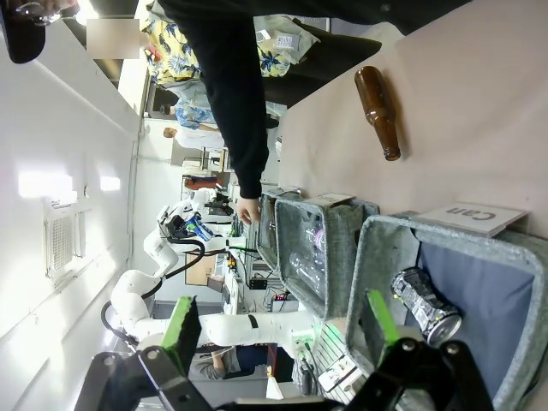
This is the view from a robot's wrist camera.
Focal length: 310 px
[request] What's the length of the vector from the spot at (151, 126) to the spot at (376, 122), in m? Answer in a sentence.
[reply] That's roughly 5.67 metres.
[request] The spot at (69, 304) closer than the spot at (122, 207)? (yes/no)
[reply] yes
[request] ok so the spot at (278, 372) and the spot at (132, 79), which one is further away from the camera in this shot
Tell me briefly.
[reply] The spot at (132, 79), by depth.
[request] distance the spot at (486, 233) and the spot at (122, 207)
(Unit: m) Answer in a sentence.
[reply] They're about 5.34 metres apart.
